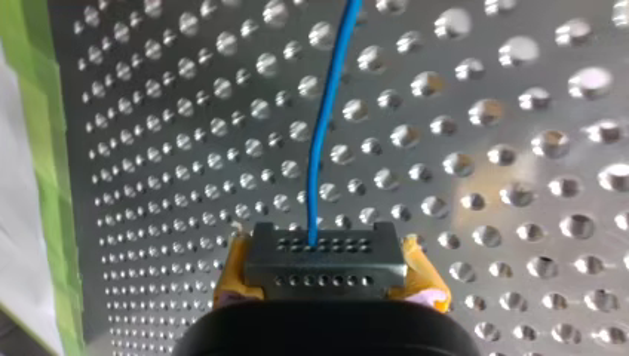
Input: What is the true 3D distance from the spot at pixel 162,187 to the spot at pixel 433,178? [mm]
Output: Roughly 157 mm.
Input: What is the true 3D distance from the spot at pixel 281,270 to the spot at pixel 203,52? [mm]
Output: Roughly 113 mm.
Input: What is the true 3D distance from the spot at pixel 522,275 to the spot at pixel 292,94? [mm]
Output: Roughly 106 mm.
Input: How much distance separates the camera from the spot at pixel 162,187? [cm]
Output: It's 24.9 cm away.
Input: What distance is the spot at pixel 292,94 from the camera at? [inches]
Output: It's 6.8 in away.
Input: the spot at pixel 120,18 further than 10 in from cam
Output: Nope.
